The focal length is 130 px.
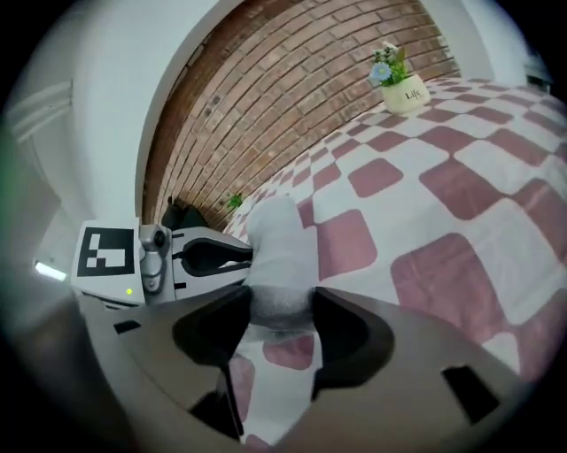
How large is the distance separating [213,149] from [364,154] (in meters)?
0.688

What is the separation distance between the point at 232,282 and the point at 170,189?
3.525 ft

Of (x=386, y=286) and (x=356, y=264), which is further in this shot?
(x=356, y=264)

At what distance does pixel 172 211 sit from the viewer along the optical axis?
0.791 metres

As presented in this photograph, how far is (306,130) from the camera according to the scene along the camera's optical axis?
49.2 cm

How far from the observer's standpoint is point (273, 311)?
8.5 centimetres

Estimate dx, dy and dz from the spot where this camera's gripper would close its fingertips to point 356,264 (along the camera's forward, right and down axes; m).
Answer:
(0.010, 0.077, -0.014)

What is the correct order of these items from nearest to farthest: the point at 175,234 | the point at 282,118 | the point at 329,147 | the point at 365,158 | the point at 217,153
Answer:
the point at 175,234 < the point at 365,158 < the point at 329,147 < the point at 282,118 < the point at 217,153

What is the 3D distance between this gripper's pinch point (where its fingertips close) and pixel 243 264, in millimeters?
67

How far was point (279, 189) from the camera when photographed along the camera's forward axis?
434 mm

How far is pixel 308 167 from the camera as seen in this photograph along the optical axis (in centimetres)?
38.2

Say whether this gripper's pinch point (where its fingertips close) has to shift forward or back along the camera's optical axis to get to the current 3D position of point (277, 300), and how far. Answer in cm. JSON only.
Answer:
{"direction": "back", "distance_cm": 1.9}

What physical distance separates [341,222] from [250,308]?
0.141 meters

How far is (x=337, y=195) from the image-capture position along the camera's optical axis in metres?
0.203

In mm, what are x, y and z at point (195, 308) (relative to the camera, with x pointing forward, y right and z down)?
(48, -40, 38)

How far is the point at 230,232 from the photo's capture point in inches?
20.84

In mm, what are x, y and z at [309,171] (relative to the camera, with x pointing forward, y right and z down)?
(359, 73, -151)

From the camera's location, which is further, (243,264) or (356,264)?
(243,264)

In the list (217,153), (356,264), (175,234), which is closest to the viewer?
(356,264)

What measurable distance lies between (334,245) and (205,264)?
184 mm

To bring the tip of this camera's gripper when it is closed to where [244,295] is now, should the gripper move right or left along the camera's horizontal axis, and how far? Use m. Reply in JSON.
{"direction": "left", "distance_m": 0.020}

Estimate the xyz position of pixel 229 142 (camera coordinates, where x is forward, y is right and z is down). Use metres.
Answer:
(0.562, -0.261, -0.395)

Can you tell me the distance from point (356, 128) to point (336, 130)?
0.499 feet

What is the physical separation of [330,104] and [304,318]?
651 millimetres

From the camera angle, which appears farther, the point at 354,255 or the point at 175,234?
the point at 175,234

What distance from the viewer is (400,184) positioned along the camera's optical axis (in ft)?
0.422

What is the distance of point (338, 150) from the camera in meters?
0.315
